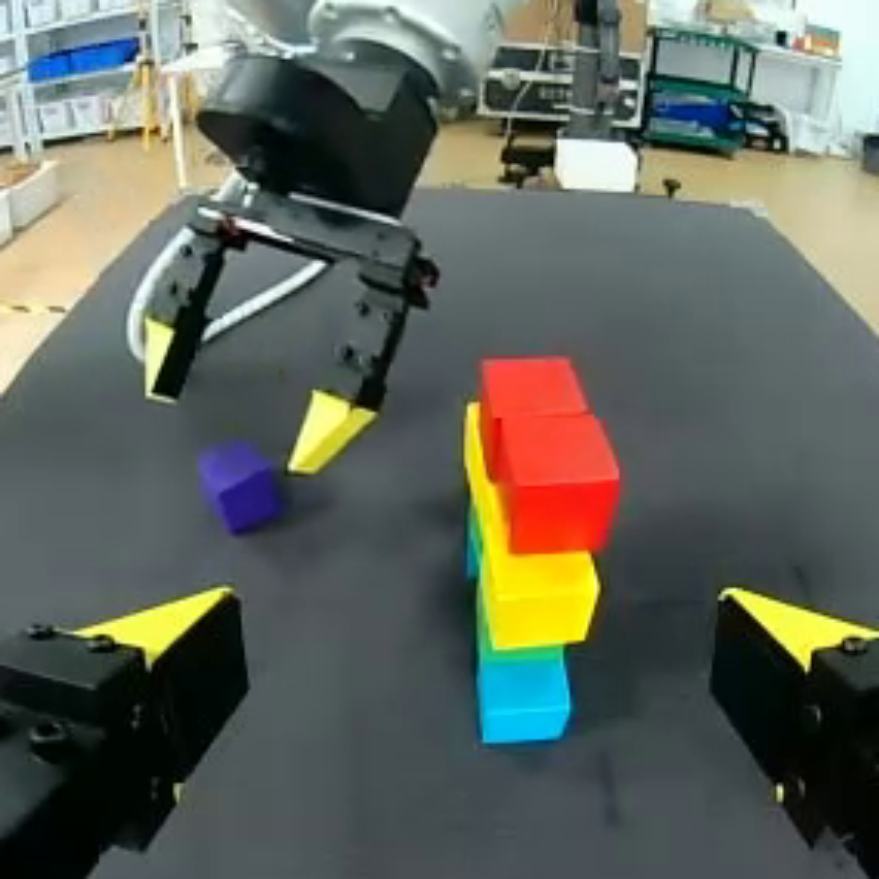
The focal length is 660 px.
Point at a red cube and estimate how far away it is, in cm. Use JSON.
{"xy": [561, 478], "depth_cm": 17.9}
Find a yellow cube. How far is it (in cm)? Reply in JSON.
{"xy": [540, 595], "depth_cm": 18.2}
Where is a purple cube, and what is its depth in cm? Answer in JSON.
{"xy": [239, 484], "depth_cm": 28.7}
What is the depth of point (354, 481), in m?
0.334
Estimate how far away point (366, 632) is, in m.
0.260
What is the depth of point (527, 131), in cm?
360.6
